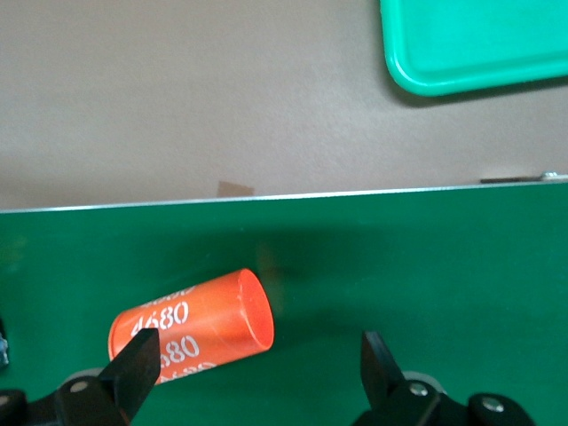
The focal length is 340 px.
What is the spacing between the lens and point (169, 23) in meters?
0.27

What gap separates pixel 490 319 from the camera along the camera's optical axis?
0.20 m

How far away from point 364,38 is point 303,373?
0.24 metres

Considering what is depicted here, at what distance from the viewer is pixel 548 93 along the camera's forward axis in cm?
24.4

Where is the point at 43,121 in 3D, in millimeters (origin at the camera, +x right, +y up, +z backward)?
(-208, 80, -290)

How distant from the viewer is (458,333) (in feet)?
0.65

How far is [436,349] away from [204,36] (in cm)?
27.6

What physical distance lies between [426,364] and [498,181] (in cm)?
14.5

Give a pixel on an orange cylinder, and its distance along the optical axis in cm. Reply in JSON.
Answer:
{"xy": [192, 328], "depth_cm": 16.9}

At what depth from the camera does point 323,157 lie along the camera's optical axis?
0.27 metres

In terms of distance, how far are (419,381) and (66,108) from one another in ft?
1.06

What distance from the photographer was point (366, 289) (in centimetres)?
20.2

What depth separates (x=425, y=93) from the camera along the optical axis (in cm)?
23.2

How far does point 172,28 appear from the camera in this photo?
0.888ft

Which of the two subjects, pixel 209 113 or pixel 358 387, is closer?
pixel 358 387

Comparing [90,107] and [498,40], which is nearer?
[498,40]

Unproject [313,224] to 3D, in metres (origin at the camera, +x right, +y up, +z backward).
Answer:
(0.016, -0.006, -0.202)

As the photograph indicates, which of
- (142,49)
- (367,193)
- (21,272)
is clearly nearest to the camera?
(367,193)
